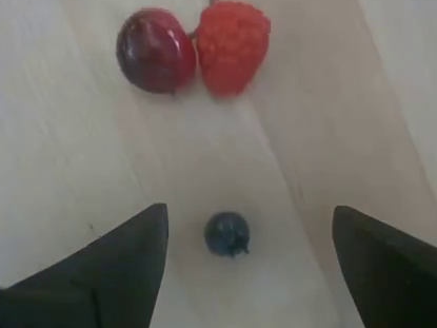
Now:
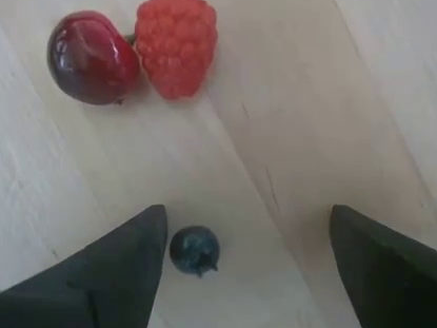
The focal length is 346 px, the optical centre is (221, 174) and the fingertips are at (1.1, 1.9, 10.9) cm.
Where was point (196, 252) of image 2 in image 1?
[231, 235]
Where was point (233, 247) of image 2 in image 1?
[262, 234]
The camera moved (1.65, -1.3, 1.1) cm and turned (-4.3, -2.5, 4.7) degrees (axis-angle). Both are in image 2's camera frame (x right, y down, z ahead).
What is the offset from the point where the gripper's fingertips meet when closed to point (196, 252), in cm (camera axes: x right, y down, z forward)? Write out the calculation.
In image 1: (231, 235)
Lens distortion: small
With the camera's turn undone = (231, 235) rotated by (4.3, 2.5, -4.7) degrees = (250, 207)
Parallax in x = 250 - 196 = 54 px
Pixels from centre = 250 - 221 = 29 px
Depth = (focal length * move right - pixels from centre * move ahead) / parallax = (346 * 1.65 - 29 * 1.1) / 54 = (570.9 - 31.9) / 54 = 539 / 54 = 10.0 cm
Right of the camera = (x - centre x) * depth / focal length = (196 - 221) * 10.0 / 346 = -0.7 cm
Down from the camera = (y - centre y) * depth / focal length = (252 - 174) * 10.0 / 346 = 2.3 cm
Offset = (right, down, depth) - fingertips = (-0.7, 2.3, 10.0) - (1.1, 1.9, 10.9) = (-1.8, 0.4, -0.9) cm
Would closing now pinch that exact spot? yes
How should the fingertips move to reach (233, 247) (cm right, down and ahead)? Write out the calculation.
In image 1: (262, 234)
Lens distortion: small
With the camera's turn undone = (262, 234) rotated by (4.3, 2.5, -4.7) degrees = (281, 204)
Parallax in x = 281 - 233 = 48 px
Pixels from centre = 281 - 221 = 60 px
Depth = (focal length * move right - pixels from centre * move ahead) / parallax = (346 * 1.65 - 60 * 1.1) / 48 = (570.9 - 66) / 48 = 504.9 / 48 = 10.5 cm
Right of the camera = (x - centre x) * depth / focal length = (233 - 221) * 10.5 / 346 = 0.4 cm
Down from the camera = (y - centre y) * depth / focal length = (247 - 174) * 10.5 / 346 = 2.2 cm
Offset = (right, down, depth) - fingertips = (0.4, 2.2, 10.5) - (1.1, 1.9, 10.9) = (-0.7, 0.3, -0.4) cm
Would closing now pinch that exact spot? yes
